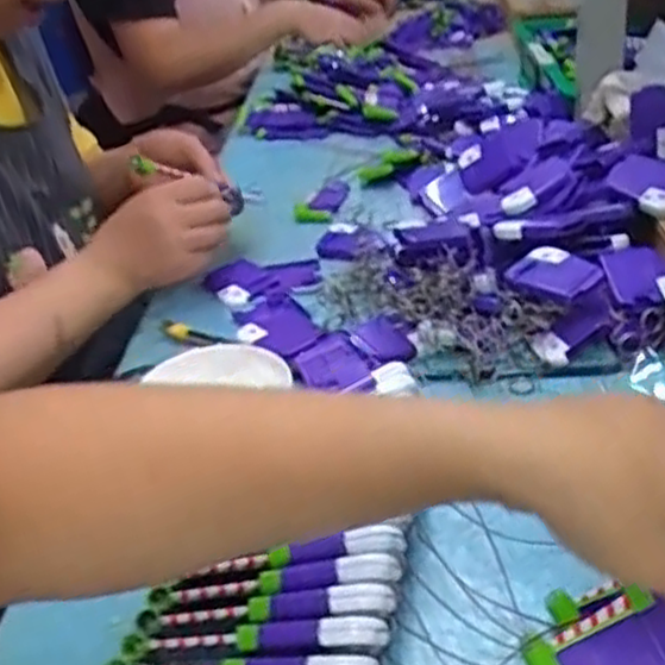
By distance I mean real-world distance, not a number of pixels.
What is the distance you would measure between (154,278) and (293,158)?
451mm

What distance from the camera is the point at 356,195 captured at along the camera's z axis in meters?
0.948

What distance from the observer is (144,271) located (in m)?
0.741

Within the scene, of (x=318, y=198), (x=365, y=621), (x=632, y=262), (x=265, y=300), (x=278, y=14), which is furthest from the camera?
(x=278, y=14)

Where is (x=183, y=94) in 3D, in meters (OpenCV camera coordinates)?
(-0.271, -0.436, 1.607)

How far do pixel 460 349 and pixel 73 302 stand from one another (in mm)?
328

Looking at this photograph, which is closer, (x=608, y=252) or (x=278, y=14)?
(x=608, y=252)

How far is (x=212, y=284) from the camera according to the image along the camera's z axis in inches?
31.17

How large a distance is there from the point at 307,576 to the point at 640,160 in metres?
0.501

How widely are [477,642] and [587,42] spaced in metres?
0.651

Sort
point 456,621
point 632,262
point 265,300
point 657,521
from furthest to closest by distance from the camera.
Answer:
1. point 265,300
2. point 632,262
3. point 456,621
4. point 657,521

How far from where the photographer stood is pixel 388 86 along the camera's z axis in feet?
4.008

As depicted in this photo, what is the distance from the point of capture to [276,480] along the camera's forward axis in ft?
1.053

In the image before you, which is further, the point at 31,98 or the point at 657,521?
the point at 31,98

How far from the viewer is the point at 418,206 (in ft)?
3.009

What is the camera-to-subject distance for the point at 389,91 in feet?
3.959

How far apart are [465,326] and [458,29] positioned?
1175 millimetres

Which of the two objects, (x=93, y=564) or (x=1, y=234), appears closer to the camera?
(x=93, y=564)

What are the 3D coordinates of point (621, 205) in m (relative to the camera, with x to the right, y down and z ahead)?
(0.240, -0.106, 0.711)

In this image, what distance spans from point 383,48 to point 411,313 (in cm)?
77.9

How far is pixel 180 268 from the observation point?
2.465 feet

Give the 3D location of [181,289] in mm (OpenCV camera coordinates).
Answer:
(-134, -39, 790)
